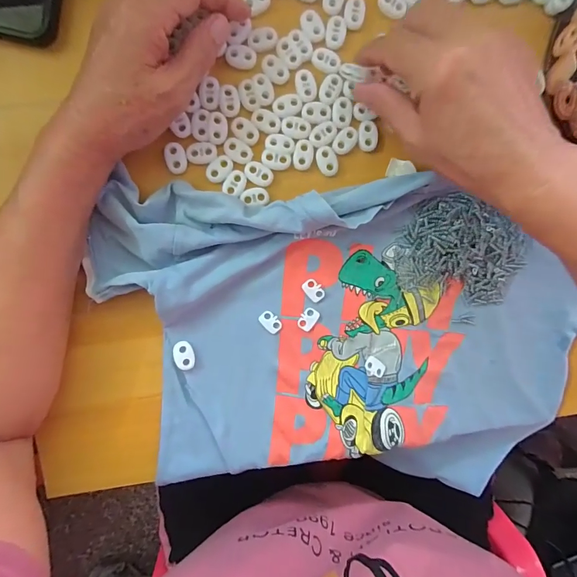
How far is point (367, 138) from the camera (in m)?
0.290
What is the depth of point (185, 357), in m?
0.292
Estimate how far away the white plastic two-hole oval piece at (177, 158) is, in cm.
28.2
